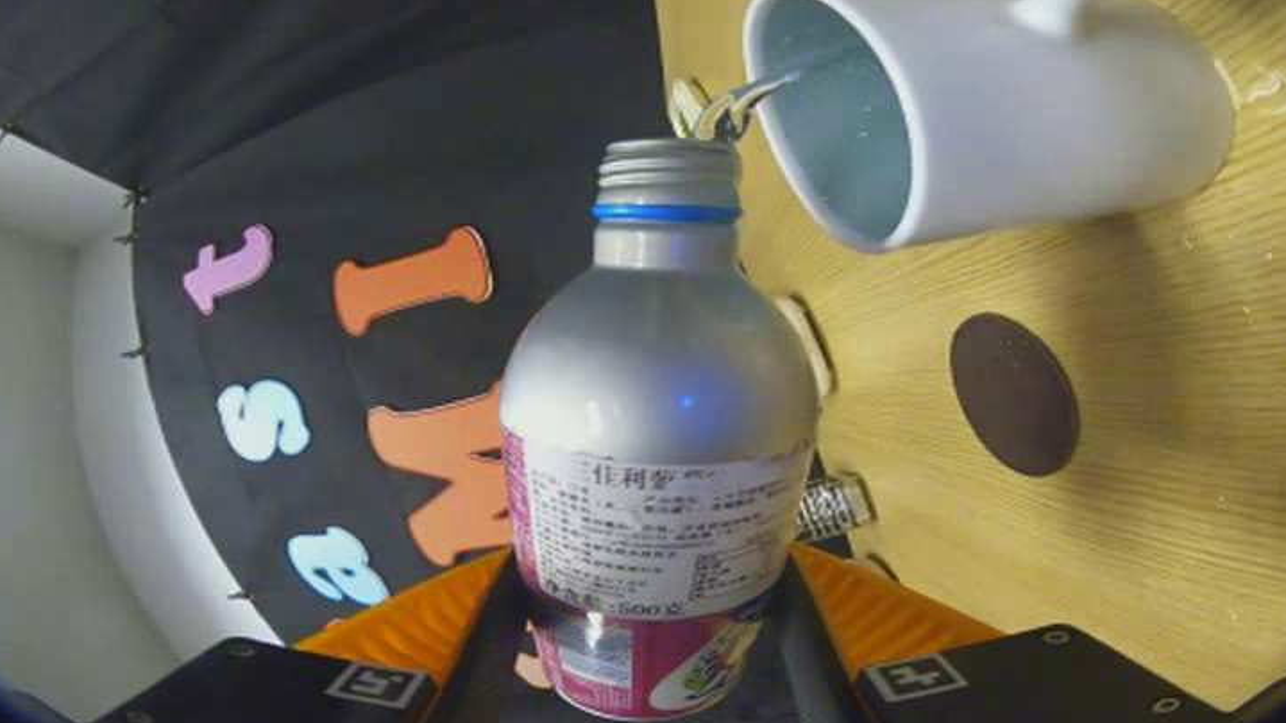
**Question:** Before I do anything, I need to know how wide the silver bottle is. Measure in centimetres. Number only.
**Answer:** 5.5

